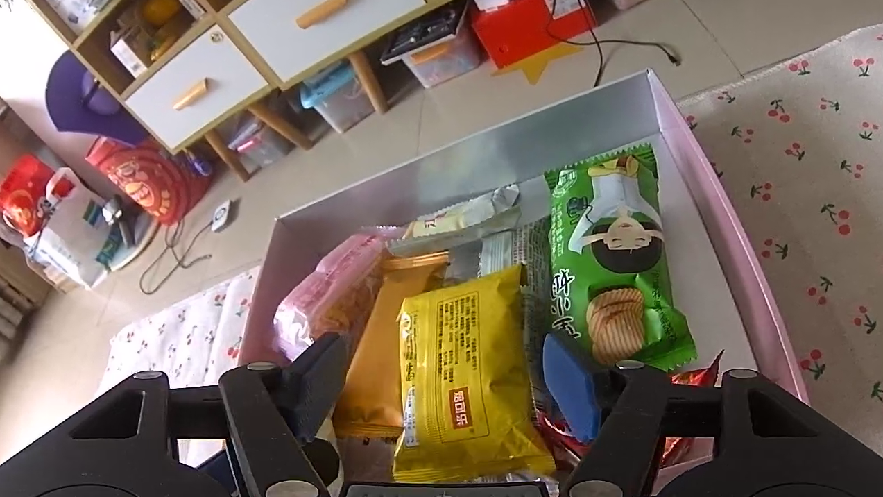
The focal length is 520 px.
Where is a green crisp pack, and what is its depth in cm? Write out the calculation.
Pixel: (611, 284)
Opposite edges: (551, 279), (664, 255)
Apparent size = sqrt((664 - 551)^2 + (279 - 255)^2) = 116 px
Actual size ≈ 4.6 cm
Distance from the camera = focal length * actual size / apparent size = 520 * 4.6 / 116 = 20.6 cm
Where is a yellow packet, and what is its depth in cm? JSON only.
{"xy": [465, 373], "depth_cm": 18.1}
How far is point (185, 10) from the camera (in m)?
1.066
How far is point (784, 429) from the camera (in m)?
0.068
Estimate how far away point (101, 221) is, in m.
1.498
